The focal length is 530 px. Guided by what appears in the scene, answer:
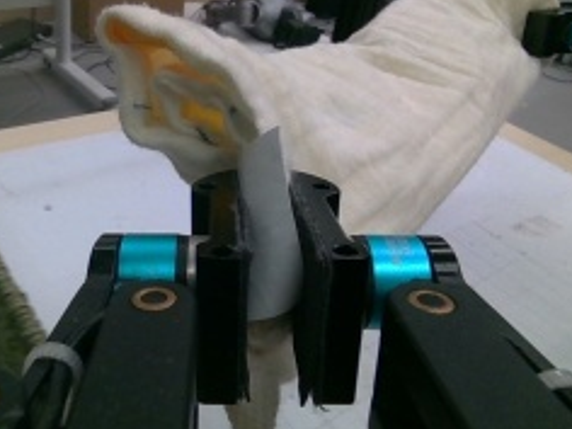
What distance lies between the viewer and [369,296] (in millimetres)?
83

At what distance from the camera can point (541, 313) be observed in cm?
41.4

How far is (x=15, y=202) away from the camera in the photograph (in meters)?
0.383

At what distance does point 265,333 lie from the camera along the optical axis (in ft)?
0.304

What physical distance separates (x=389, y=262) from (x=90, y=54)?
2.434 metres

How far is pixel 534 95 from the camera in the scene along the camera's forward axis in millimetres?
2861

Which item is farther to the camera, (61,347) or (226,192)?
(226,192)

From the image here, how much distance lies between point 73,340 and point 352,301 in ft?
0.131

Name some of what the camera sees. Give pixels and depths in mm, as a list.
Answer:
- cloth (374, 107): 201 mm

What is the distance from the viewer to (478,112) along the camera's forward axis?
9.37 inches

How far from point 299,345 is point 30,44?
8.002 ft

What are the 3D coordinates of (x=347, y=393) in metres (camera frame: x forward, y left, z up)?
(0.085, -0.009, -0.028)

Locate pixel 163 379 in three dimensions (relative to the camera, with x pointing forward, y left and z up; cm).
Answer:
(5.6, 1.3, -1.8)

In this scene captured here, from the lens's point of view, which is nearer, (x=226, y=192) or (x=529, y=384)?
(x=529, y=384)

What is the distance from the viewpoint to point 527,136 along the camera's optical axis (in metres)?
0.710

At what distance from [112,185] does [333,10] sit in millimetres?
3072

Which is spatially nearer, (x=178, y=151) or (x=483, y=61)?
(x=178, y=151)

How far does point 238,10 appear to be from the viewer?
8.471ft
